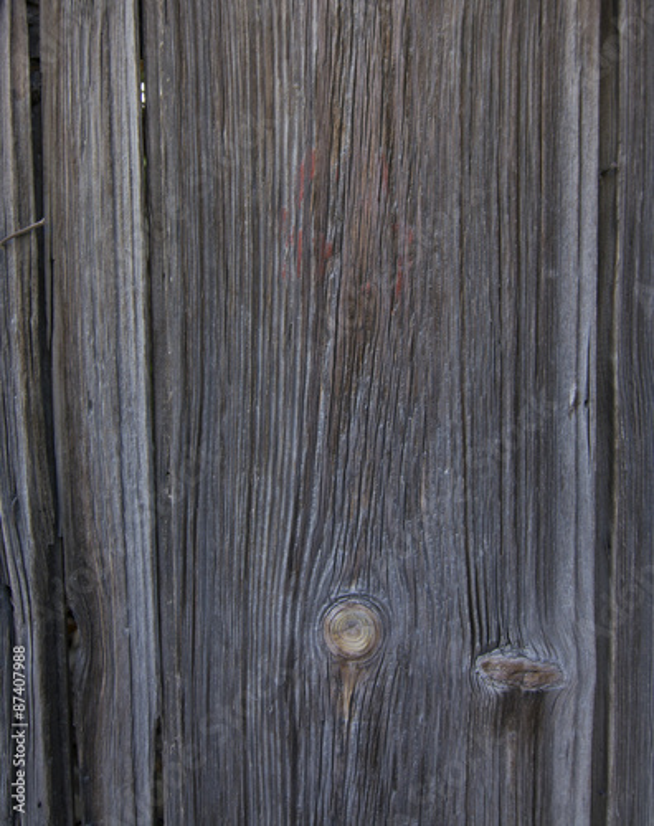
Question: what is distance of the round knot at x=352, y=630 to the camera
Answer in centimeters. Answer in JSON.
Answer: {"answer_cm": 35.9}

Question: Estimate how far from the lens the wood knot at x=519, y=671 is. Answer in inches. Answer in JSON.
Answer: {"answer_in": 13.7}

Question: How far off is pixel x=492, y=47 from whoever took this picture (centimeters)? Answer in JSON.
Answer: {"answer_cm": 34.1}

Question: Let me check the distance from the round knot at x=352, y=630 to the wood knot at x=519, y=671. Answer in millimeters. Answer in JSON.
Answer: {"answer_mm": 76}

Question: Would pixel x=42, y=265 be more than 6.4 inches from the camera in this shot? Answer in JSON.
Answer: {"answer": true}

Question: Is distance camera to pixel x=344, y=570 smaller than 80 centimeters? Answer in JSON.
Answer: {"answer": true}

